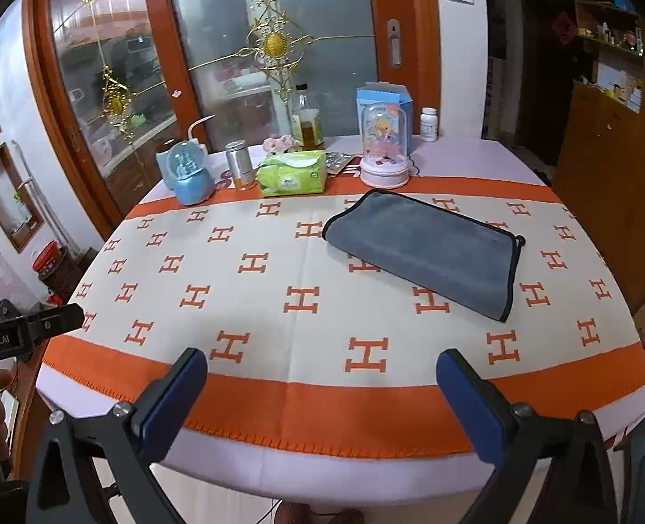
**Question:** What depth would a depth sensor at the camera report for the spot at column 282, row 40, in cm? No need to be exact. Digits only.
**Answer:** 62

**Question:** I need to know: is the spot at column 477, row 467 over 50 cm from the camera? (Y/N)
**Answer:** N

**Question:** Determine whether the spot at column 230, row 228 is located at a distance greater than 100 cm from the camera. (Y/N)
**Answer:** N

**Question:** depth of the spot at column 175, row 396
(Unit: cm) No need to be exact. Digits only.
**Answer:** 8

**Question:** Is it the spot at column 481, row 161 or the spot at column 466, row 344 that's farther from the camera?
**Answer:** spot at column 481, row 161

